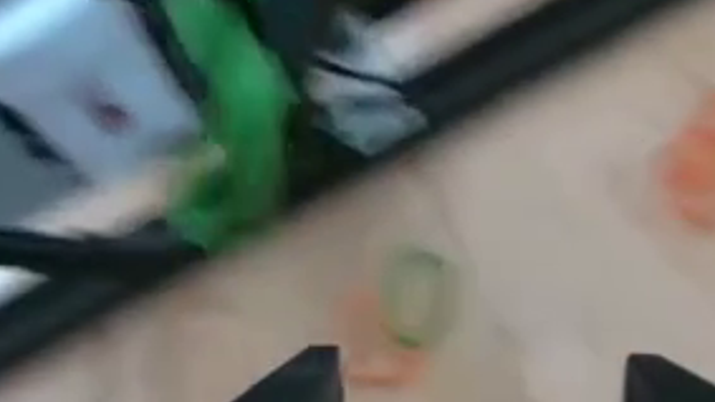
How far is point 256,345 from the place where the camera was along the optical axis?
51.0 cm

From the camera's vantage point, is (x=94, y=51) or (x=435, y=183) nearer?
(x=435, y=183)

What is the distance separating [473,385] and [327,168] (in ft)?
0.734

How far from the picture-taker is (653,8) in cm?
57.8

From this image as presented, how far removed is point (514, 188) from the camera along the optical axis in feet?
1.669

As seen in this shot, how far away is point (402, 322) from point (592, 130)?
176 millimetres

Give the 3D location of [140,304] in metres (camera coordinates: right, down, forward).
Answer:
(-0.154, 0.075, 0.594)

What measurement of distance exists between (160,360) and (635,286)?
305mm

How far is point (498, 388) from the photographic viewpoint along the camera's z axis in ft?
1.329

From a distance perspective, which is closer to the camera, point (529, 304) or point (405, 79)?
point (529, 304)

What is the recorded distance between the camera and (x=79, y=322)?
60.1 centimetres

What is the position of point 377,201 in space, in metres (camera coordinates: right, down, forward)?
(0.015, 0.001, 0.562)

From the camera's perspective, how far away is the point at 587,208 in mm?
468

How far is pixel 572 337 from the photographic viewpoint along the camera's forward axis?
40.7 cm

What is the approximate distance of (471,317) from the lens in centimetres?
44.7

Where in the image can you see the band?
[228,84]

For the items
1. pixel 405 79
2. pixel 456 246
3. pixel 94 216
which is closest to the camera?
pixel 456 246

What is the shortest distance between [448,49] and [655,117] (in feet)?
0.613
